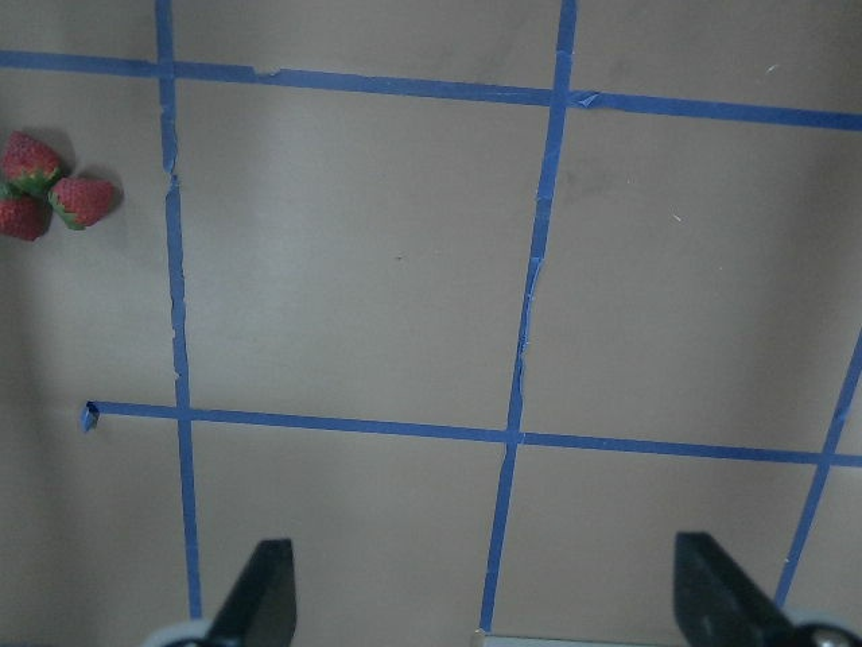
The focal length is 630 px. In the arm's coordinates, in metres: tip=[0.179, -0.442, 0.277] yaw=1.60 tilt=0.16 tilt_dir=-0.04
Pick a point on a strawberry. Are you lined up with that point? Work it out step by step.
Strawberry: pixel (82, 201)
Going straight down, the gripper lands at: (457, 302)
Offset right in the picture ≈ -0.231 m
Offset up in the picture ≈ 0.077 m
Picture right, in the arm's axes = (cos(yaw), sin(yaw)) = (cos(1.60), sin(1.60)) = (-0.029, 1.000)
Picture up, in the arm's axes = (-sin(yaw), cos(yaw)) = (-1.000, -0.029)
Move = offset right · picture right + offset up · picture up = -0.231 · (-0.029, 1.000) + 0.077 · (-1.000, -0.029) = (-0.070, -0.233) m
Goal = tip + move = (0.179, -0.442) + (-0.070, -0.233) = (0.109, -0.675) m
Length of the move = √((-0.070)² + (-0.233)²) = 0.243 m
Lined up (within 0.02 m)? 0.243 ≥ 0.02, so no
